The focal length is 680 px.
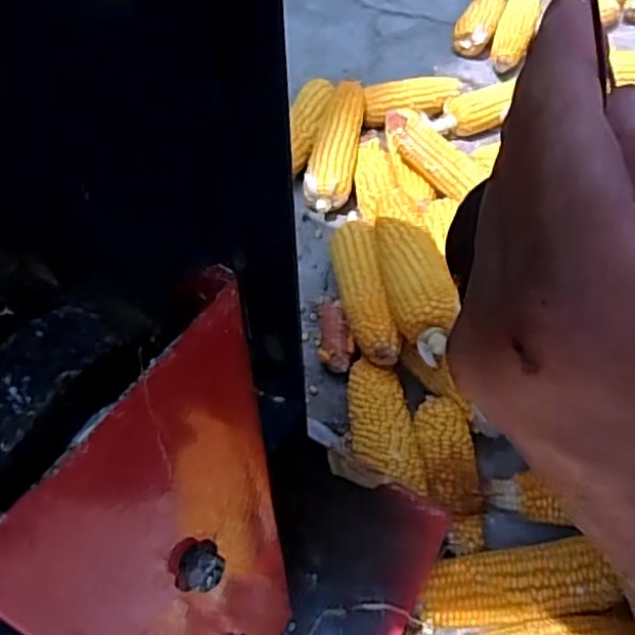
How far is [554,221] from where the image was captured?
9.2 centimetres

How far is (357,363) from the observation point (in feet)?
2.22

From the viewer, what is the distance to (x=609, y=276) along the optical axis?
8.7 centimetres

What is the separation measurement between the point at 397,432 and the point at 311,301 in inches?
8.43

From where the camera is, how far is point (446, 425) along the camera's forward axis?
61.7 cm

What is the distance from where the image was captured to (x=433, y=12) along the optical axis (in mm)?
1179

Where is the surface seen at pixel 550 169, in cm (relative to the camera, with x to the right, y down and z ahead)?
(3.5, -2.2, 9.5)

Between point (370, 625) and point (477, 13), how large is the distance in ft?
3.06

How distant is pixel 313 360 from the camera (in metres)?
0.72

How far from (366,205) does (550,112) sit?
714 mm

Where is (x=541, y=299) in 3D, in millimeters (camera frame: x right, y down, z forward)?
(32, -3, 91)

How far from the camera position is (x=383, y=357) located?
2.123 ft

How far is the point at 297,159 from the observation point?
86.6 centimetres

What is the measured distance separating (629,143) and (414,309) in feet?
1.66

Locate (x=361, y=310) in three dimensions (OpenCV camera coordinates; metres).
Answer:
(0.050, -0.010, 0.670)

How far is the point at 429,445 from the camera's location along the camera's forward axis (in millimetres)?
607

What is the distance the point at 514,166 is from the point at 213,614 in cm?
50.0
